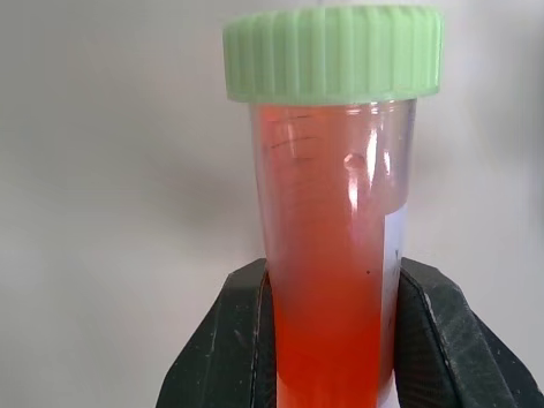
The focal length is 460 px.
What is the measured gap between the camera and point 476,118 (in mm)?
126

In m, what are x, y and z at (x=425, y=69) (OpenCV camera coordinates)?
(0.023, -0.020, 0.067)

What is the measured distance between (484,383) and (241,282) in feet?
0.139

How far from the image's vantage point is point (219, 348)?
0.066 meters

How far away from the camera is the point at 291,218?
74 millimetres

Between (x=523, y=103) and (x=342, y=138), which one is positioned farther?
(x=523, y=103)

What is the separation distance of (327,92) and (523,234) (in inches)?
3.76

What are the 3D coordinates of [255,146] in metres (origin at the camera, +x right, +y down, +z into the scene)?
(-0.003, -0.010, 0.078)

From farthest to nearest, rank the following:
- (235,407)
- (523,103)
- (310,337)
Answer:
(523,103) → (310,337) → (235,407)

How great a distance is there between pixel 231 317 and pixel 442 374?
1.28 inches

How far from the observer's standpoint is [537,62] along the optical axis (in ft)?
0.409

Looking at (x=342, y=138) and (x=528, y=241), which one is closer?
(x=342, y=138)

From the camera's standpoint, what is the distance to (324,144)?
69 millimetres

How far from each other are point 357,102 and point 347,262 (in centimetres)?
2.5

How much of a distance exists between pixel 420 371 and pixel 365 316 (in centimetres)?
1.2

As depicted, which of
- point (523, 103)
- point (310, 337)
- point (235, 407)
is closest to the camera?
point (235, 407)

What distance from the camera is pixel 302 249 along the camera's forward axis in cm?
7.4

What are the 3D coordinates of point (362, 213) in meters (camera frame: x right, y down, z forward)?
(0.014, 0.002, 0.071)

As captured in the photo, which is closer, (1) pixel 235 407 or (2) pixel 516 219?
(1) pixel 235 407

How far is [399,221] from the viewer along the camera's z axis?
0.249 feet

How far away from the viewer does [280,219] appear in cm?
7.6

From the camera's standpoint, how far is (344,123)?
6.7 cm
